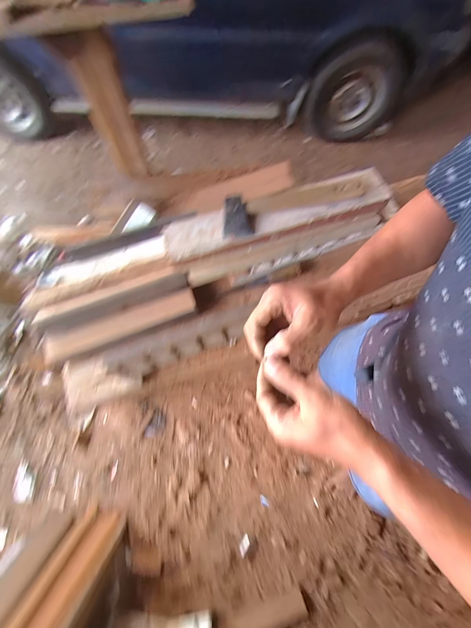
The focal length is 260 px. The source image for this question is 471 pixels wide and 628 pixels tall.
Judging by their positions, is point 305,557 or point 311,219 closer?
point 311,219

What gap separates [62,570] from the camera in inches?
37.97

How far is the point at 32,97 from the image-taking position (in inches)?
72.72

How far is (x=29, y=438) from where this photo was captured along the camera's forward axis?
1.255 meters

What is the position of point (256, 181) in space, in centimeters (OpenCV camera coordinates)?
(7.9, -50.7, 101.3)

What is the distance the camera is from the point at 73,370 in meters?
0.762

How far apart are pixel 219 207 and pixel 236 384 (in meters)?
0.815

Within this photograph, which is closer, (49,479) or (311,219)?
(311,219)

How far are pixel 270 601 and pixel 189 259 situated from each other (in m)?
1.338

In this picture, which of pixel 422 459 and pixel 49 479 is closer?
pixel 422 459

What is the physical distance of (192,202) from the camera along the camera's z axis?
1064mm

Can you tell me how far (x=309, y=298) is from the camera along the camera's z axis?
29.5cm

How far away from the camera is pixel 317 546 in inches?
43.23

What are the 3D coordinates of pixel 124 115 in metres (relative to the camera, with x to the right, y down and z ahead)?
(-0.405, -0.722, 0.963)

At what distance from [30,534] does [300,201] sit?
157.5cm

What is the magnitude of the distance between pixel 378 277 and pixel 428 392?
0.479 feet

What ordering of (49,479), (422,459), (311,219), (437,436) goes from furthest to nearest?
(49,479) → (311,219) → (422,459) → (437,436)

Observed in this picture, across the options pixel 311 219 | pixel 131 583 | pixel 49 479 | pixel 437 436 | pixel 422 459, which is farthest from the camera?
pixel 49 479

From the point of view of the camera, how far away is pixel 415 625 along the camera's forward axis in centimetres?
96.8

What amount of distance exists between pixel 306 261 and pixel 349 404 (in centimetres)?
64.0

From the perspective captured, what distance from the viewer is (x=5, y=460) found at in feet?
4.049

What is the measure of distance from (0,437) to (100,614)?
85.3 centimetres

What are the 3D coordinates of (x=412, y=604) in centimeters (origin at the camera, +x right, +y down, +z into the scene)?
(67.5, 110.4, 100.6)
